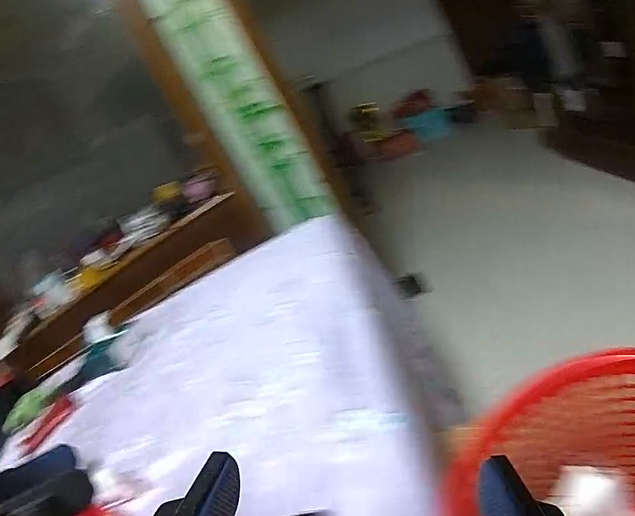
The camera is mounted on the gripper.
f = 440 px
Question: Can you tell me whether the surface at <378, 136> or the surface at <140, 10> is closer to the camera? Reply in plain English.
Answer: Closer: the surface at <140, 10>

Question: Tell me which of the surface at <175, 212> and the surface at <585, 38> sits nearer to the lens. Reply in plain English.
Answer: Looks like the surface at <175, 212>.

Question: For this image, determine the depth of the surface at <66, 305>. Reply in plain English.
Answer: It's about 1.33 metres away.

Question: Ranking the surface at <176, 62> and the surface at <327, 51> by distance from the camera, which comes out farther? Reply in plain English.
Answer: The farther one is the surface at <327, 51>.

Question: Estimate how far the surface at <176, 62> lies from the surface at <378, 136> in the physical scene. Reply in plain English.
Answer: Estimated: 3.26 metres.

